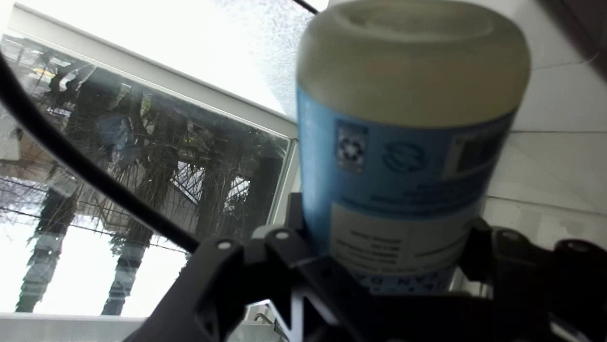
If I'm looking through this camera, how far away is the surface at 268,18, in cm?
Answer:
I'd estimate 24.5 cm.
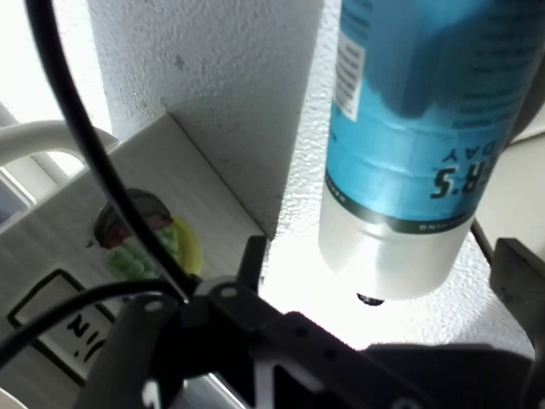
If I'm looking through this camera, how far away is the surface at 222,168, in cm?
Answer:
I'd estimate 26.3 cm.
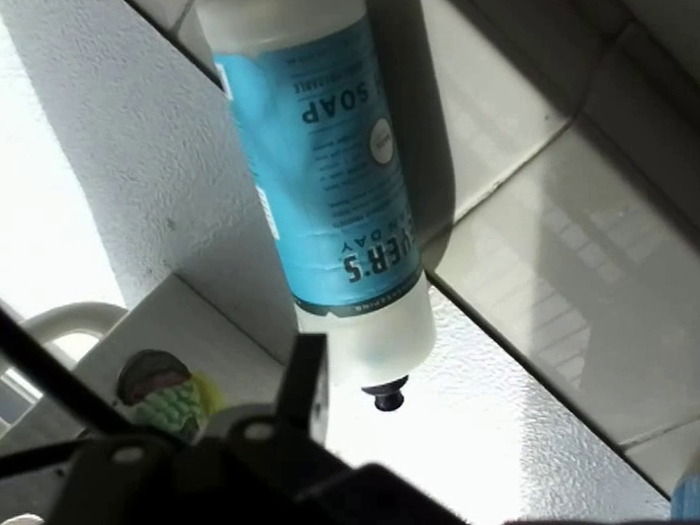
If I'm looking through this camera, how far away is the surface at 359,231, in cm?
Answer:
I'd estimate 29.1 cm.
